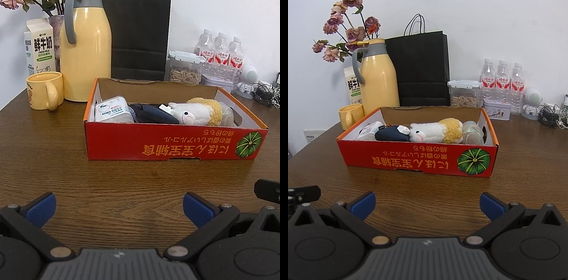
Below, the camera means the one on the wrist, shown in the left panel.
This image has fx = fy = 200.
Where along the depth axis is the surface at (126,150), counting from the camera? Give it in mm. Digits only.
309
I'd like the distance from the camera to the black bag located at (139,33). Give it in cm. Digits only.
55.4
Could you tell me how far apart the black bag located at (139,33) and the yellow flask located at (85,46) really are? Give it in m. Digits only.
0.203
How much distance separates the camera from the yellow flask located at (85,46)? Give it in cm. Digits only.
43.5
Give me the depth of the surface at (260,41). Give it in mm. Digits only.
658
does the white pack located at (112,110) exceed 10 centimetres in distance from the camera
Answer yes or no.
yes
